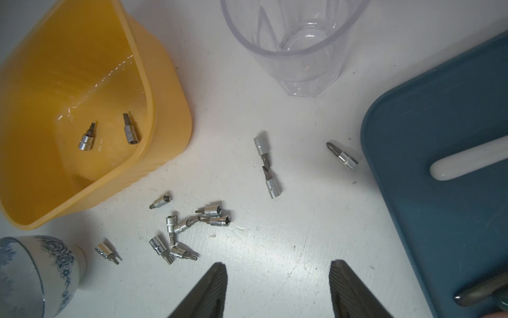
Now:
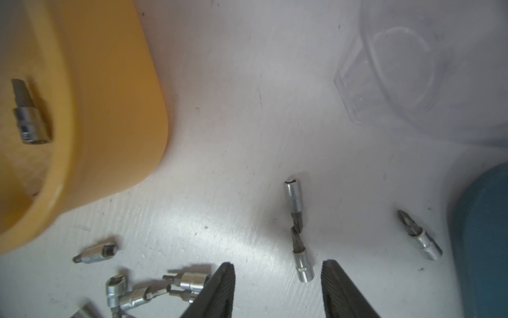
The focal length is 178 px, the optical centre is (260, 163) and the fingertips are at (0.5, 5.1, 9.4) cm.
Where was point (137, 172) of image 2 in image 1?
[176, 143]
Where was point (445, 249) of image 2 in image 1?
[361, 162]
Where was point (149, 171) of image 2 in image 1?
[184, 147]
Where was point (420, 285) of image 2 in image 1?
[355, 194]
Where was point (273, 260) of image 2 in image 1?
[256, 191]
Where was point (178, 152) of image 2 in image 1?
[198, 135]
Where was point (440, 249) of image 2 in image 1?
[356, 161]
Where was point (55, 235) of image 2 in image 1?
[140, 196]
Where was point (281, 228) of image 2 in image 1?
[259, 169]
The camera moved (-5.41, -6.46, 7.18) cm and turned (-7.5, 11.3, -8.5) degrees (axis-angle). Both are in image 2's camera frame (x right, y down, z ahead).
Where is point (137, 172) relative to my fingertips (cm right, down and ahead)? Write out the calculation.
Match in image 1: (176, 143)
Lens distortion: small
With the camera's turn undone = (176, 143) rotated by (7.5, -11.3, 8.5) degrees = (131, 98)
Parallax in y = 98 − 172 = -74 px
Pixels from centre = 98 − 163 = -65 px
Depth = (focal length × move down − pixels from centre × move ahead) ÷ parallax = (178 × (-6.46) − (-65) × 7.18) ÷ (-74) = (-1149.88 − (-466.7)) ÷ (-74) = -683.18 ÷ (-74) = 9.2 cm
Right of the camera = (x − centre x) × depth ÷ focal length = (137 − 260) × 9.2 ÷ 178 = -6.4 cm
Down from the camera = (y − centre y) × depth ÷ focal length = (172 − 163) × 9.2 ÷ 178 = 0.5 cm
From the fingertips = (right, down, depth) − fingertips = (-6.4, 0.5, 9.2) − (0.5, 5.1, 9.4) = (-6.9, -4.6, -0.2) cm
Between the fingers? no
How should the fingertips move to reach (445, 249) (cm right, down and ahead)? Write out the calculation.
Match in image 1: (361, 162)
Lens distortion: small
With the camera's turn undone = (361, 162) rotated by (7.5, -11.3, 8.5) degrees = (320, 151)
Parallax in x = 320 − 445 = -125 px
Pixels from centre = 320 − 260 = 60 px
Depth = (focal length × move right − pixels from centre × move ahead) ÷ parallax = (178 × (-5.41) − 60 × 7.18) ÷ (-125) = (-962.98 − 430.8) ÷ (-125) = -1393.78 ÷ (-125) = 11.2 cm
Right of the camera ≈ 11.7 cm
Down from the camera ≈ 5.0 cm
From the fingertips = (right, down, depth) − fingertips = (11.7, 5.0, 11.2) − (0.5, 5.1, 9.4) = (11.2, -0.1, 1.8) cm
Between the fingers? no
